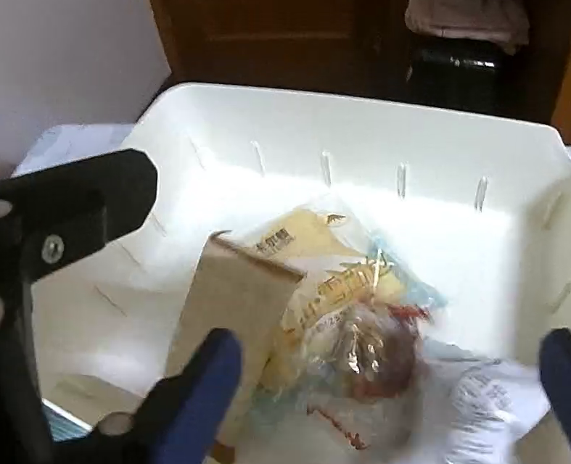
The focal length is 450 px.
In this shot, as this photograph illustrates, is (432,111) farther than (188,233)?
No

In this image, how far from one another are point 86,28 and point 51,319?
48.14 inches

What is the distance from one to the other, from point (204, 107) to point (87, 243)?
10.85 inches

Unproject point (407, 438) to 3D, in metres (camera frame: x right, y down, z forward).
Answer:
(0.053, 0.098, 0.187)

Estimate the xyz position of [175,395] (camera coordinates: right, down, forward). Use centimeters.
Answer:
(-2.5, 3.5, 9.1)

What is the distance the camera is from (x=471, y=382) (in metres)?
0.186

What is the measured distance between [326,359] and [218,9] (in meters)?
1.460

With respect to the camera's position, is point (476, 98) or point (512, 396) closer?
point (512, 396)

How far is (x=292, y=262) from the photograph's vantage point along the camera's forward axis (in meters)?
0.281

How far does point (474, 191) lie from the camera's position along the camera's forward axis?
0.299m

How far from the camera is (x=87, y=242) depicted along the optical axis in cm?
8.0

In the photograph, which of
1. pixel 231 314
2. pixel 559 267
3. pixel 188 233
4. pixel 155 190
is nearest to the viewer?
pixel 155 190

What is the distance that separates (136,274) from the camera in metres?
0.330

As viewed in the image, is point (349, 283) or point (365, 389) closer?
point (365, 389)

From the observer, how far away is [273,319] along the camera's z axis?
210mm

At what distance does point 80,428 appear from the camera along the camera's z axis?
0.274 metres

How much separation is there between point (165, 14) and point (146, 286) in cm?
144.7

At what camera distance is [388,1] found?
4.007 feet

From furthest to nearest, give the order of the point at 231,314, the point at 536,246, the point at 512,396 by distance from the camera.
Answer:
1. the point at 536,246
2. the point at 231,314
3. the point at 512,396

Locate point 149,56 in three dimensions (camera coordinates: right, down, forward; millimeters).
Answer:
(-531, -629, 1510)

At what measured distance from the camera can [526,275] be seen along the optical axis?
0.895 feet

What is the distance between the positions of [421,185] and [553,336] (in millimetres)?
232

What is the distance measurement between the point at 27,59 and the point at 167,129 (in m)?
0.970
